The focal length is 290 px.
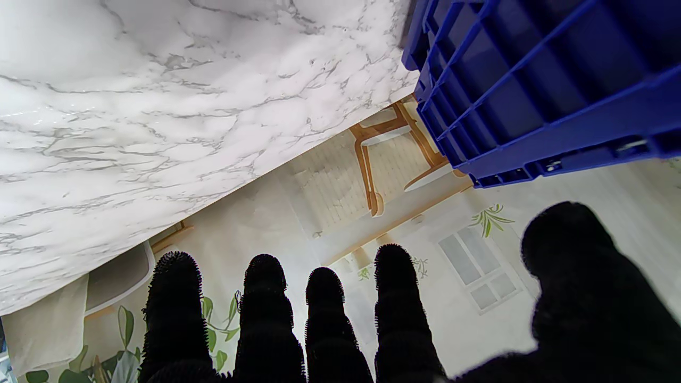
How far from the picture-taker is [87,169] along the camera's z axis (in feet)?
0.695

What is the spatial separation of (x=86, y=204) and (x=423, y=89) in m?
0.313

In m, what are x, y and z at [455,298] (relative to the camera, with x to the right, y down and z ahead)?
(0.233, 0.198, 0.554)

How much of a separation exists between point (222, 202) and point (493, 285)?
1.746 ft

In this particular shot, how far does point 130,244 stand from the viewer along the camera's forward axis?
460mm

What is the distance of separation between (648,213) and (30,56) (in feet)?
3.049

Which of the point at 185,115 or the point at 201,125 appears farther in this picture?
the point at 201,125

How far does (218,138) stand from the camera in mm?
269

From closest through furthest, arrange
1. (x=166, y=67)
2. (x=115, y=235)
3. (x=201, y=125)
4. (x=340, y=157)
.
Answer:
(x=166, y=67) < (x=201, y=125) < (x=115, y=235) < (x=340, y=157)

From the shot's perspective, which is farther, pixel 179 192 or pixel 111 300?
pixel 111 300

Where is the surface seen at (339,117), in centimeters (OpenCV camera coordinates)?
(0.8, -10.0, 37.6)

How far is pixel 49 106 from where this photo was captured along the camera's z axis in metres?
0.143

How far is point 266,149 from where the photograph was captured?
0.359 meters

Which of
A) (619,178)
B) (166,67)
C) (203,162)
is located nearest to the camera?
(166,67)

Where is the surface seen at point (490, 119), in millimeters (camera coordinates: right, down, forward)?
(91, -44, 168)

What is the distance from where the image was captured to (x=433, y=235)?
0.589 meters

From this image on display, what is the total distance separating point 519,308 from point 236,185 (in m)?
0.557

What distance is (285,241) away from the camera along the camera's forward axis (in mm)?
525

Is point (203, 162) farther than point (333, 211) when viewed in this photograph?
No

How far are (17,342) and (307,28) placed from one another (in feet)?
2.378

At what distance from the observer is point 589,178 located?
61.7 cm

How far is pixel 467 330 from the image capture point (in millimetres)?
538

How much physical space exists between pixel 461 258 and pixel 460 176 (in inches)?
6.76
